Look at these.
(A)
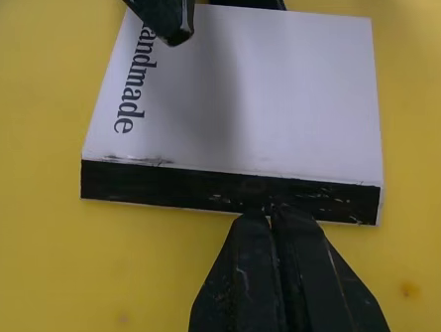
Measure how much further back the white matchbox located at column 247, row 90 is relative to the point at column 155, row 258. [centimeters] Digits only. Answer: 2.4
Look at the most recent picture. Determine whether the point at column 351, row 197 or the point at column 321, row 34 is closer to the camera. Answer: point at column 351, row 197
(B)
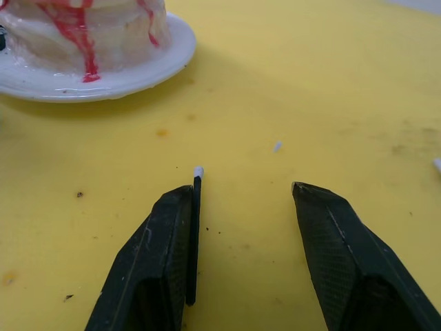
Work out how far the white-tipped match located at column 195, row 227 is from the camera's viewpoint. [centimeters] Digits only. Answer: 9.2
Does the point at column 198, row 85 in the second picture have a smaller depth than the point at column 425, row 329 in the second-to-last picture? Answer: no
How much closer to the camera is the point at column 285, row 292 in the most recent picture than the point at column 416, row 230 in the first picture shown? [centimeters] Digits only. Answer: 2.0
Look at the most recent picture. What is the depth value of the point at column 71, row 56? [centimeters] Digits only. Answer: 12.1
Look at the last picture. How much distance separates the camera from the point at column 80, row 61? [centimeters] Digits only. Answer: 12.3
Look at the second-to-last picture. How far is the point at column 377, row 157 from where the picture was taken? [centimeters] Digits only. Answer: 10.7
